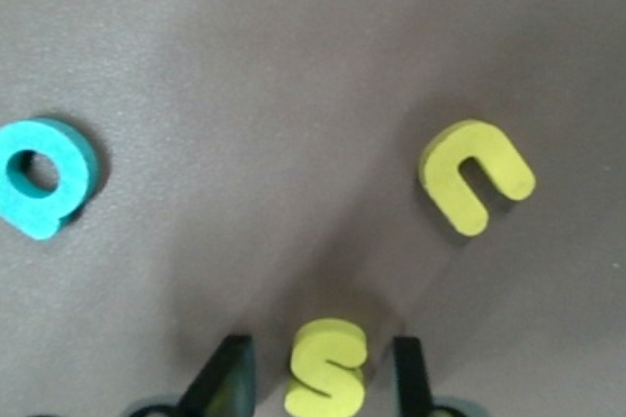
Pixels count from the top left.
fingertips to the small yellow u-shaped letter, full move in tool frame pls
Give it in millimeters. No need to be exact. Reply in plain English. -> 36 mm to the right, 64 mm up and 12 mm back, relative to the hand.
